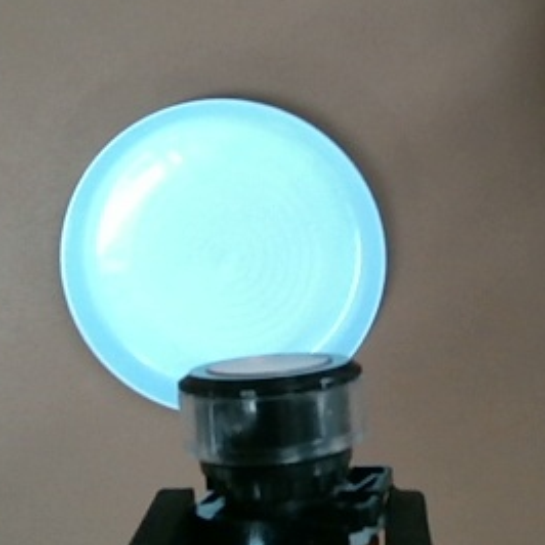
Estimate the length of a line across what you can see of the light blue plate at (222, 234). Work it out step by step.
Real size ≈ 18.4 cm
Opposite edges: (64, 290), (372, 197)
Size in the image = √((372 − 64)² + (290 − 197)²) = 322 px
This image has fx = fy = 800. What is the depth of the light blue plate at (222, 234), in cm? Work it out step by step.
Depth = focal length × real size ÷ size in the image = 800 × 18.4 ÷ 322 = 45.7 cm
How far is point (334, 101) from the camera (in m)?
0.46
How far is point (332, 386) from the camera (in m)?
0.14
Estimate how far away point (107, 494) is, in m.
0.50
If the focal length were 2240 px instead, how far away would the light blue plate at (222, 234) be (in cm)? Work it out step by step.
Depth = focal length × real size ÷ size in the image = 2240 × 18.4 ÷ 322 = 128.0 cm
